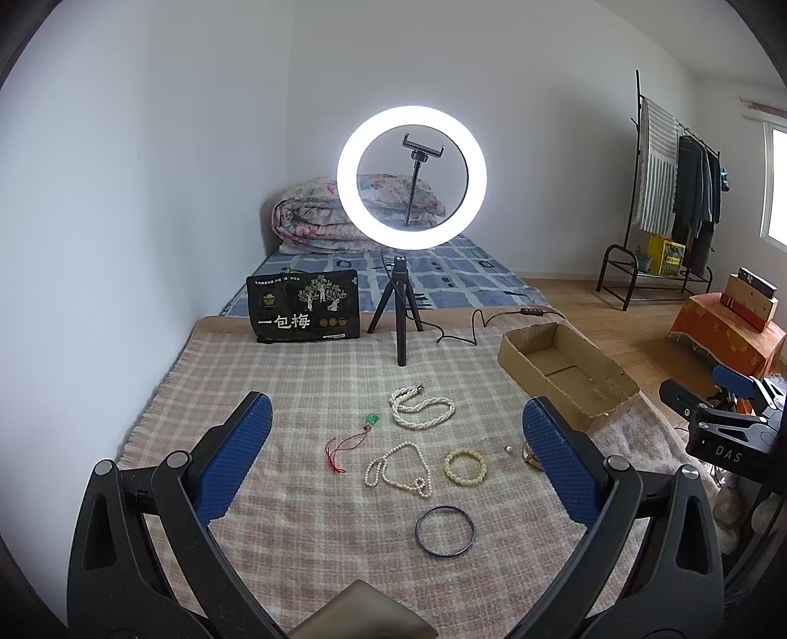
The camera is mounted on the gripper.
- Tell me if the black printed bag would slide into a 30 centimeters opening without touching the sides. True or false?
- true
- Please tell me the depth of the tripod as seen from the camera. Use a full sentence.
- The distance between the lens and the tripod is 58.0 centimeters.
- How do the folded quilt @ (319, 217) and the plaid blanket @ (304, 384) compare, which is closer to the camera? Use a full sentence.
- In the comparison between the folded quilt and the plaid blanket, the closer to the camera is the plaid blanket.
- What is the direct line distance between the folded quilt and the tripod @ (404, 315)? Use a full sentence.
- A straight line from the folded quilt to the tripod would be 80.0 centimeters long.
